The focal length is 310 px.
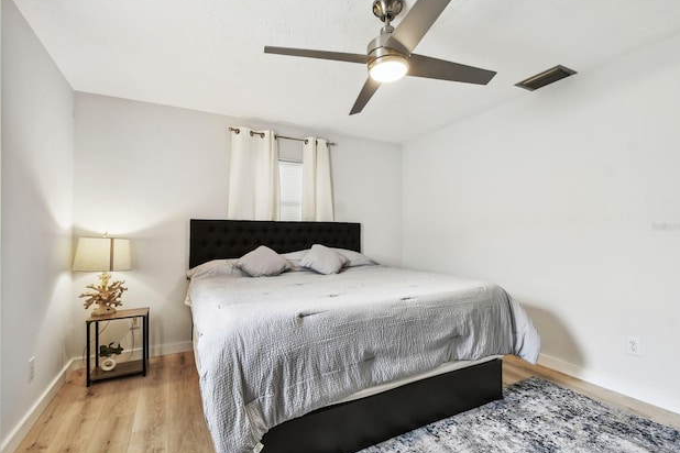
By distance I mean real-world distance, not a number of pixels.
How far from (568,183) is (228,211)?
10.5 ft

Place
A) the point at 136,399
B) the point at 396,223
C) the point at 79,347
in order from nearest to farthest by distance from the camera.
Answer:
the point at 136,399
the point at 79,347
the point at 396,223

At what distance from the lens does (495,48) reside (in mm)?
2186

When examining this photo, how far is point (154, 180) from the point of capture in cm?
305

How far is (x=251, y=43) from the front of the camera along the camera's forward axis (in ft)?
6.87

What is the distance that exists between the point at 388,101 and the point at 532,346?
2404 mm

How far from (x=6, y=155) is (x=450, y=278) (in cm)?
297

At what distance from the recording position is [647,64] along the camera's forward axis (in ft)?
7.22

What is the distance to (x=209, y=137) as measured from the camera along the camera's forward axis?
331 cm

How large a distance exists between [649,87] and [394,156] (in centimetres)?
270

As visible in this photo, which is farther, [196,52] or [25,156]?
[196,52]

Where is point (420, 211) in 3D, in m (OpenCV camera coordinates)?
(1.09, -0.20, 4.21)

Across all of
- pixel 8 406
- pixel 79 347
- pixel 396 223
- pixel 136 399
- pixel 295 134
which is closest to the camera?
pixel 8 406

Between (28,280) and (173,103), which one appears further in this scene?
(173,103)

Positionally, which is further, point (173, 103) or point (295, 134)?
point (295, 134)

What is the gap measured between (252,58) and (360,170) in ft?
7.22

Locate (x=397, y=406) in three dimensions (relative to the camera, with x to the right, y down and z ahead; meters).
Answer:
(0.32, 0.99, 1.72)

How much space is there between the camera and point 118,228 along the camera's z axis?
2.89m

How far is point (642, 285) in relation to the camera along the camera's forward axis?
2.20 meters

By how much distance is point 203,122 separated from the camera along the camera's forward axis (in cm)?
327

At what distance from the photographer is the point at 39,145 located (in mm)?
2045

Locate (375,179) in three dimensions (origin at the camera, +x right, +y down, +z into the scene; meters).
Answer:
(0.50, -0.65, 4.34)

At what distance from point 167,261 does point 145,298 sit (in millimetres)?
393
